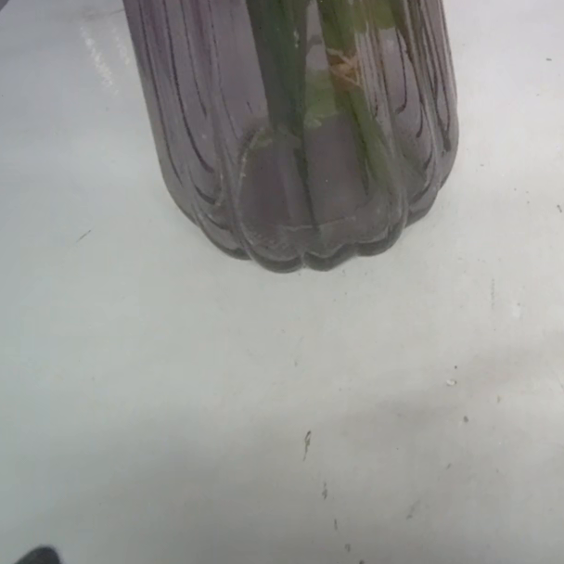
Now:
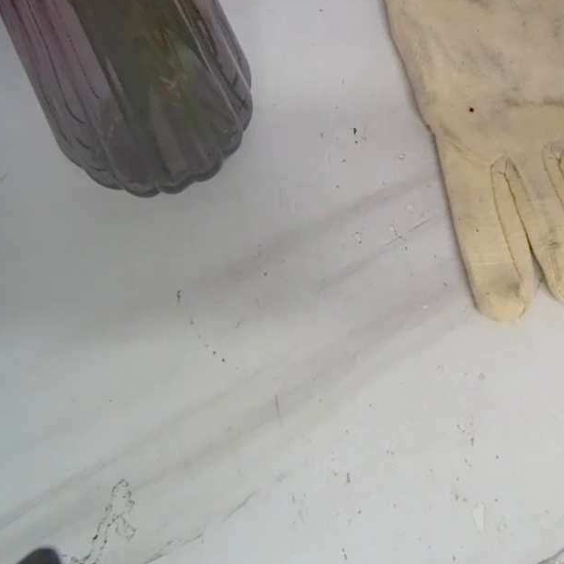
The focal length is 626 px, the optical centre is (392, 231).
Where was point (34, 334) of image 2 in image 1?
[54, 479]
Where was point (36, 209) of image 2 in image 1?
[116, 279]
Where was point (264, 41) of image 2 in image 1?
[470, 90]
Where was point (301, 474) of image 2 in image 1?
out of view
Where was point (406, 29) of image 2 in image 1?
out of view
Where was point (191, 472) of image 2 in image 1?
out of view
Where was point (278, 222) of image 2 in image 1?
[490, 331]
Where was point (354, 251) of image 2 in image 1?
out of view
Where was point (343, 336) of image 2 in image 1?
out of view
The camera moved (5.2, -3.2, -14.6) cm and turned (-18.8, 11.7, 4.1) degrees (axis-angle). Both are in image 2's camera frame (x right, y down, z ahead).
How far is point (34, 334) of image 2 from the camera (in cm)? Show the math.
Same point in image 1: (54, 479)
Lens distortion: small, but non-square pixels can throw off triangulation
Depth by eye ≈ 30.7 cm
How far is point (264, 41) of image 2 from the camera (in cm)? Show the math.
Same point in image 1: (470, 90)
Lens distortion: small, but non-square pixels can throw off triangulation
Depth by eye ≈ 37.9 cm
